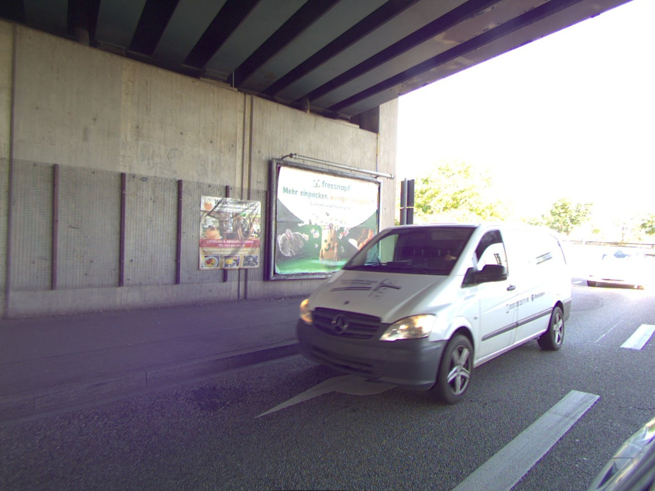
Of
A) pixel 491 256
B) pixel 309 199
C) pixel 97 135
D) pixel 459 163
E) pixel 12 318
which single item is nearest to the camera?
pixel 491 256

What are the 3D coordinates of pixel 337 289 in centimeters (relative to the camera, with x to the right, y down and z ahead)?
(11, 49, 474)

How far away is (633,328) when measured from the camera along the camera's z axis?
26.1 feet

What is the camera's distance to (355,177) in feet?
36.5

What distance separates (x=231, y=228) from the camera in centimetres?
874

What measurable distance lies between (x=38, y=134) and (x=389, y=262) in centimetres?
591

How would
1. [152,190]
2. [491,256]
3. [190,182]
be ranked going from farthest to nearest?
[190,182], [152,190], [491,256]

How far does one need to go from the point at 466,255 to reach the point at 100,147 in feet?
20.6

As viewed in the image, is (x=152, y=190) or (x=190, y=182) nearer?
(x=152, y=190)

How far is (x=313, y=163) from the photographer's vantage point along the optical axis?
10.3 meters

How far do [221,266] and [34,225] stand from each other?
3.42 m

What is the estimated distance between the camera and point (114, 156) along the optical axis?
7.16m

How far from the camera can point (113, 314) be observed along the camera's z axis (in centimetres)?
679

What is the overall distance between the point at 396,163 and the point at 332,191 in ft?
9.56

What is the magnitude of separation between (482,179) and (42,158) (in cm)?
6734

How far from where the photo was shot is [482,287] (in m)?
4.55

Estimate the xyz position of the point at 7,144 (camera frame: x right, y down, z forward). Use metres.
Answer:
(-5.00, -1.52, 6.14)

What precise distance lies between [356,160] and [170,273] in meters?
5.95

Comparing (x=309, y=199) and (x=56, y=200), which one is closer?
(x=56, y=200)

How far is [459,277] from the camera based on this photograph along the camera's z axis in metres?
4.32

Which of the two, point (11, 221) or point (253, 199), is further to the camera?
point (253, 199)

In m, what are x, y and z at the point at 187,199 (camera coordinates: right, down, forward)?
(-2.82, -0.89, 8.07)

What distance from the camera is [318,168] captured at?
10.2m
